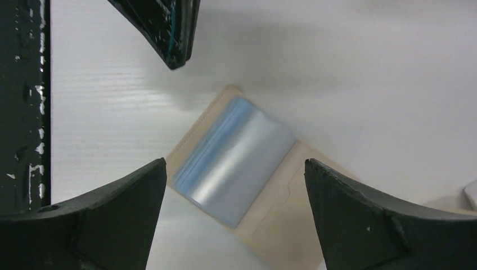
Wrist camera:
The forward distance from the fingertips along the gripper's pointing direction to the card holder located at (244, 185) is 0.022m.
